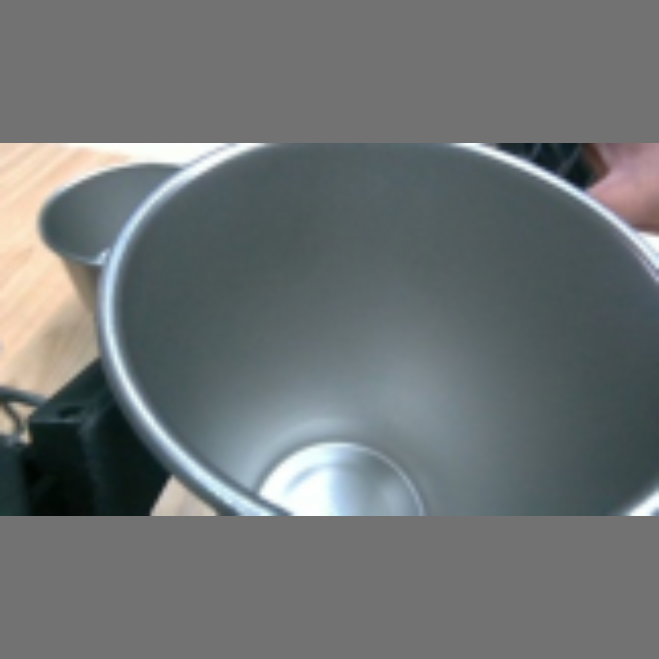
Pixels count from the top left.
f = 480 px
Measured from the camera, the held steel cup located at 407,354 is 0.129 meters away.
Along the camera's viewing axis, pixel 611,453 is 0.077 meters out.
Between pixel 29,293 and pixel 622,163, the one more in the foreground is pixel 622,163.
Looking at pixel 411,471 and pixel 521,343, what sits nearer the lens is pixel 521,343.
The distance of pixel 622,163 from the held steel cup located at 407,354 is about 0.165 meters.
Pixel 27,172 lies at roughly 0.373 meters from the camera.
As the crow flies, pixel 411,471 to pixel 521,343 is 0.058 meters.
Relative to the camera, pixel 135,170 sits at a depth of 0.232 meters.
